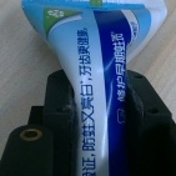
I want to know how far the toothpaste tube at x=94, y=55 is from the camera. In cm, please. The camera is 8.4 centimeters from the toothpaste tube at x=94, y=55.
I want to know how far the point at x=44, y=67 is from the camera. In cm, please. The camera is 12.3 centimeters from the point at x=44, y=67.
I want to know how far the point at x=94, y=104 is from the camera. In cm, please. The camera is 8.2 centimeters from the point at x=94, y=104.
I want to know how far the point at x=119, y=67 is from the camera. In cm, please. The camera is 8.5 centimeters from the point at x=119, y=67.
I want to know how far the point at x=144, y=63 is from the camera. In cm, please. The camera is 12.8 centimeters from the point at x=144, y=63.
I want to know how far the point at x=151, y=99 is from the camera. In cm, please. The camera is 8.2 centimeters from the point at x=151, y=99.
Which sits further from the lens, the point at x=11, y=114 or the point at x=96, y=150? That's the point at x=11, y=114.
